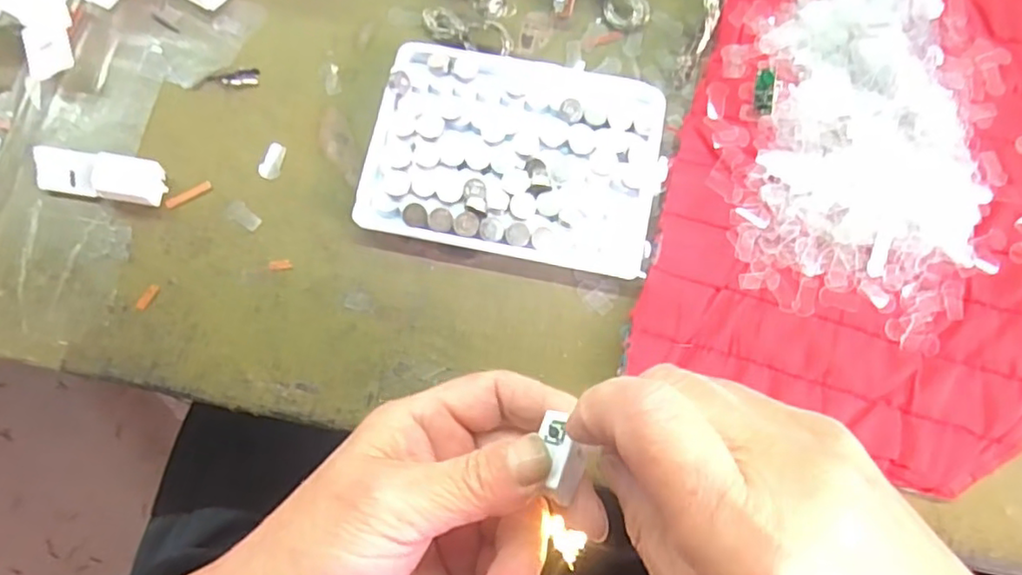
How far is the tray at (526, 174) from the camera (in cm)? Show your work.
Opposite edges: (372, 129), (661, 186)
Real span ~ 13.8 cm
Span in the image = sqrt((661 - 372)**2 + (186 - 129)**2) = 295 px
Focal length ~ 610 px
Distance from the camera = focal length * real span / span in the image = 610 * 13.8 / 295 = 28.5 cm
